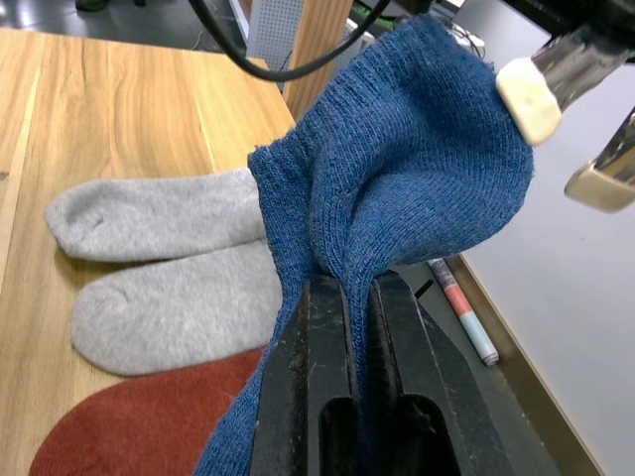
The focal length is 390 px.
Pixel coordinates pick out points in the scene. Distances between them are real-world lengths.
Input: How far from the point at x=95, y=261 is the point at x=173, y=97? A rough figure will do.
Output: 23 centimeters.
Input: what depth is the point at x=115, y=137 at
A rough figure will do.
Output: 36 centimeters.
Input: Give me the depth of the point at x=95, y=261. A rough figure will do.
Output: 27 centimeters.
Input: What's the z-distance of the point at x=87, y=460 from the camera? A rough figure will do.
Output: 19 centimeters.
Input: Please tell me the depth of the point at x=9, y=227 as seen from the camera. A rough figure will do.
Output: 27 centimeters.
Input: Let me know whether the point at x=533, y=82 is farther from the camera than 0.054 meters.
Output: Yep.
